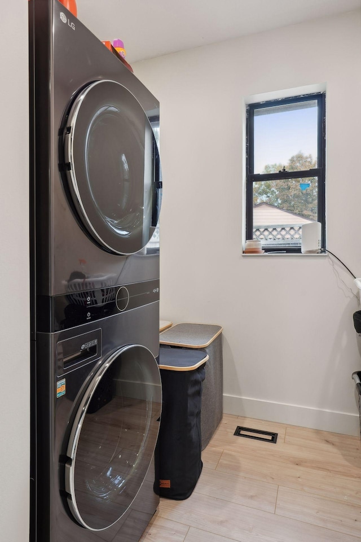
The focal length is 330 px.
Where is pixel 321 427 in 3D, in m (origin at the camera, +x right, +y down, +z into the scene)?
(0.90, 1.00, 2.11)

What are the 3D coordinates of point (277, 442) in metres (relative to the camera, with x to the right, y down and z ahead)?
(0.58, 1.02, 1.98)

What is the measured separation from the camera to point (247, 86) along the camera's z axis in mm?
2275

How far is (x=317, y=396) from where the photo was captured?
2131 millimetres

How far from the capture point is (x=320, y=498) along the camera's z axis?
1.51 meters

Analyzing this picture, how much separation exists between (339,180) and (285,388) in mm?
1389

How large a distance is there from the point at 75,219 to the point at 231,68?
204cm

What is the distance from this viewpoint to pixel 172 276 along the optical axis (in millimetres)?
2512

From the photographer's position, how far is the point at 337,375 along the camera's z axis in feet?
6.86

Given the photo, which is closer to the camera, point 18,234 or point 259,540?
point 18,234

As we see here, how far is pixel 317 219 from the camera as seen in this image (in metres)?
2.32

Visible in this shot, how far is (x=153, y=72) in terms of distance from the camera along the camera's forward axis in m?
2.54

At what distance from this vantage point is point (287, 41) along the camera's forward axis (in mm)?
2168

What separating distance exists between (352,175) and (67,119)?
184cm

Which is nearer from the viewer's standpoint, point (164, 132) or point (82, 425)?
point (82, 425)

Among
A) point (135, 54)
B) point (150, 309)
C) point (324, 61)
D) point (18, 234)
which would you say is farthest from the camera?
point (135, 54)

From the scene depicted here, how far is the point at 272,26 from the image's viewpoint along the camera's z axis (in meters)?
2.16

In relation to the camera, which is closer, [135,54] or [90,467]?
[90,467]

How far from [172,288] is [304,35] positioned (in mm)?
1890

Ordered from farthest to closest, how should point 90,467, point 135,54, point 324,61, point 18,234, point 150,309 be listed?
1. point 135,54
2. point 324,61
3. point 150,309
4. point 90,467
5. point 18,234

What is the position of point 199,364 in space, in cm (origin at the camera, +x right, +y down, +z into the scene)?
(9, 44, 158)

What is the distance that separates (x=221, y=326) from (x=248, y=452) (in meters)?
0.81

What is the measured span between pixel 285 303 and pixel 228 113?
4.51 ft
